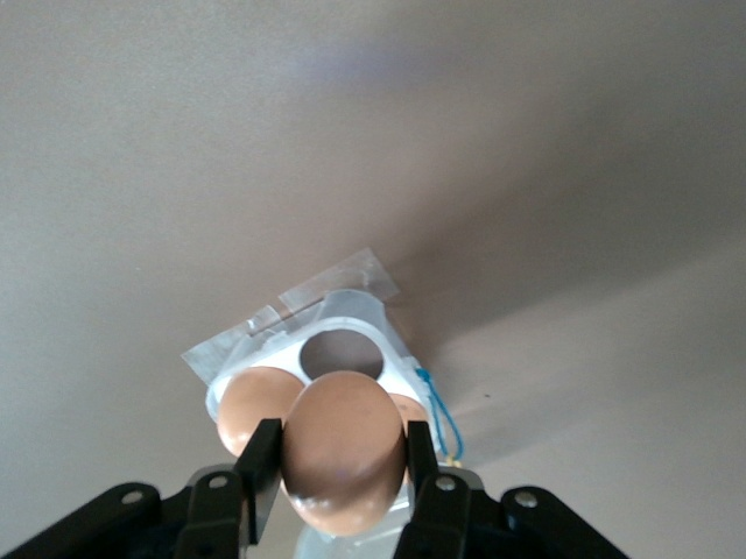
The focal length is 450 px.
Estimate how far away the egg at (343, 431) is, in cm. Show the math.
Real size ≈ 5.1 cm
Opposite edges: (343, 372), (343, 535)
Apparent size = 535 - 372 = 163 px
Distance from the camera = focal length · real size / apparent size = 450 · 5.1 / 163 = 14.1 cm
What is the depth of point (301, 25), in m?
0.18
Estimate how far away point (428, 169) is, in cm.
20.6
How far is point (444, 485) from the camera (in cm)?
11.4
